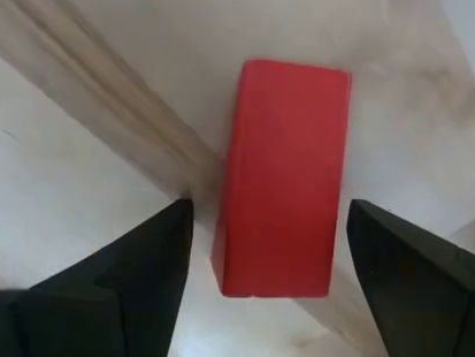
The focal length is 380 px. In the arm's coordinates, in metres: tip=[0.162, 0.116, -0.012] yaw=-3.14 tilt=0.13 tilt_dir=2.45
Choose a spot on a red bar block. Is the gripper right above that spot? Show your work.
Red bar block: pixel (281, 174)
Where the gripper would land: (273, 216)
Offset right in the image: about -0.001 m
Offset up in the image: about 0.018 m
Image right, in the arm's axes = (cos(yaw), sin(yaw)) = (cos(-3.14), sin(-3.14)) = (-1.000, -0.002)
Image up, in the arm's axes = (-sin(yaw), cos(yaw)) = (0.002, -1.000)
Move = offset right * image right + offset up * image up = -0.001 * (-1.000, -0.002) + 0.018 * (0.002, -1.000) = (0.001, -0.018) m
New position = tip + move = (0.162, 0.116) + (0.001, -0.018) = (0.163, 0.098) m
Distance to move = sqrt(0.001^2 + (-0.018)^2) = 0.018 m
Lined up (within 0.02 m)? 0.018 < 0.02, so yes
